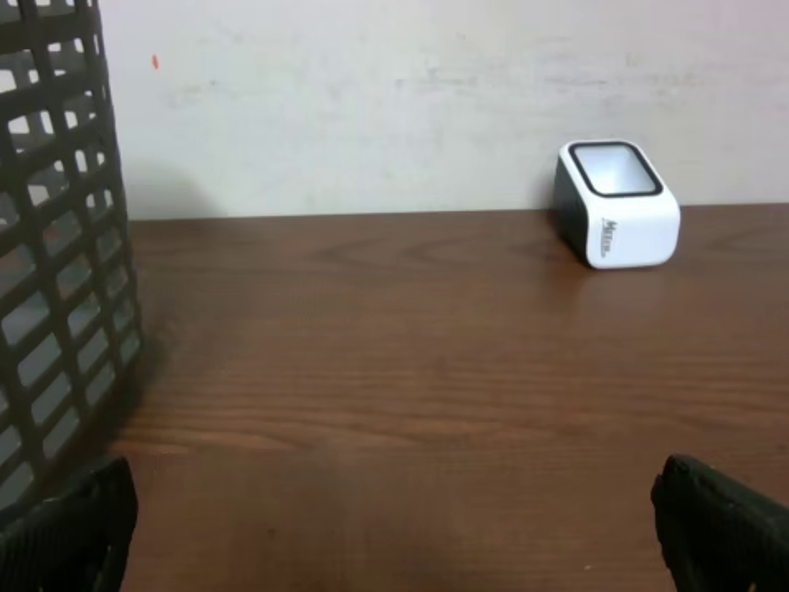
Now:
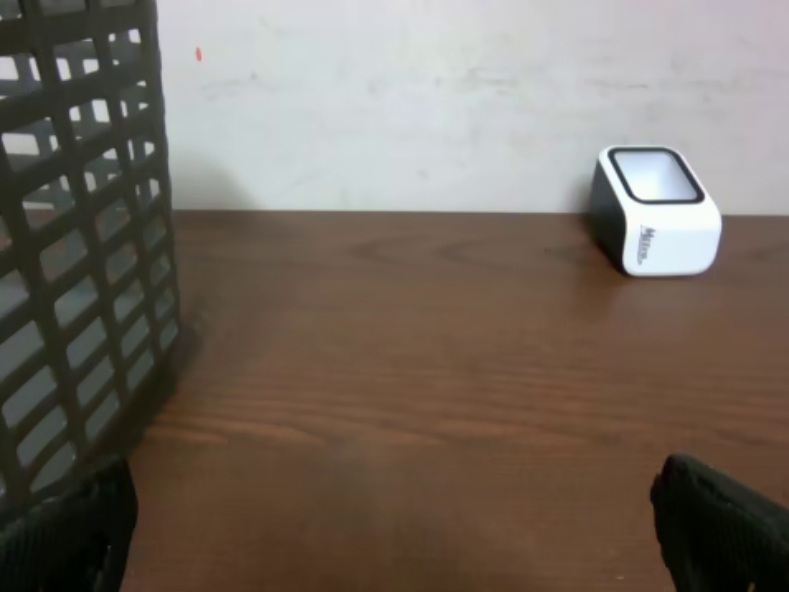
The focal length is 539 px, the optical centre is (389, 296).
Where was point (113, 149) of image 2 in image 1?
[59, 160]
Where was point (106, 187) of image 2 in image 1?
[53, 199]
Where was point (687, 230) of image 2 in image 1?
[647, 221]
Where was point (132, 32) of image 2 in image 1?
[76, 41]
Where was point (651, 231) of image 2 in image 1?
[612, 224]
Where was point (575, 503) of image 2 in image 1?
[543, 496]
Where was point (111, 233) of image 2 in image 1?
[61, 246]
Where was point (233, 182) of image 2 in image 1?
[198, 190]
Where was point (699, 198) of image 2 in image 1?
[657, 190]
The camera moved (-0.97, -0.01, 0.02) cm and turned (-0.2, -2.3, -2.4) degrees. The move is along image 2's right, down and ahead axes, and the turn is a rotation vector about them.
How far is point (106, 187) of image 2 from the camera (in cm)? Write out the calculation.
Match in image 1: (53, 199)
Lens distortion: small
Without the rotation = (53, 199) rotated by (0.2, 2.3, 2.4) degrees = (86, 186)
Disparity in x = 86 - 106 = -20 px
Pixels from centre = 86 - 389 = -303 px
Depth = (focal length × move right - pixels from centre × move ahead) / disparity = (539 × (-0.97) - (-303) × 0.02) / (-20) = (-522.83 - (-6.06)) / (-20) = -516.77 / (-20) = 25.8 cm
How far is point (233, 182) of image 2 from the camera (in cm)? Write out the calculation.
Match in image 1: (198, 190)
Lens distortion: small
Without the rotation = (198, 190) rotated by (0.2, 2.3, 2.4) degrees = (226, 182)
Disparity in x = 226 - 233 = -7 px, too small to triangulate
Depth by eye ≈ 61.8 cm
